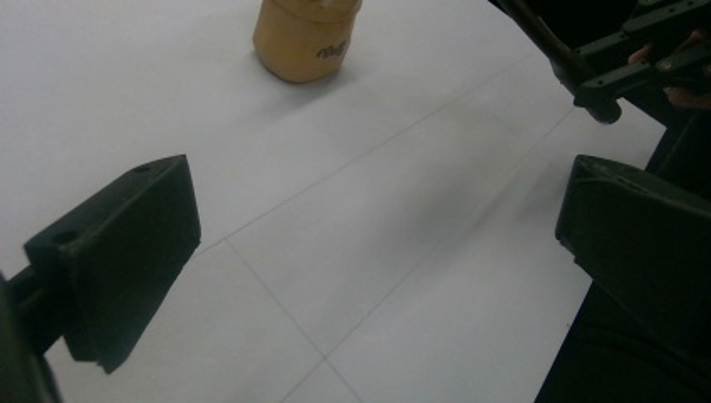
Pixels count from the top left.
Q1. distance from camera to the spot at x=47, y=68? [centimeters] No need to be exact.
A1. roughly 25 centimeters

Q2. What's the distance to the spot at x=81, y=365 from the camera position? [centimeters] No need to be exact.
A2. roughly 17 centimeters

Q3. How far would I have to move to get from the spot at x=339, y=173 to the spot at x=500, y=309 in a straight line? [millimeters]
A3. roughly 152 millimeters

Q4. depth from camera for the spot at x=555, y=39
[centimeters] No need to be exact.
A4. roughly 21 centimeters

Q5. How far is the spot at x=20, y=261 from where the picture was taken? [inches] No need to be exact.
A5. roughly 7 inches

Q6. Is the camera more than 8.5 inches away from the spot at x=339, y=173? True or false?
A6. true

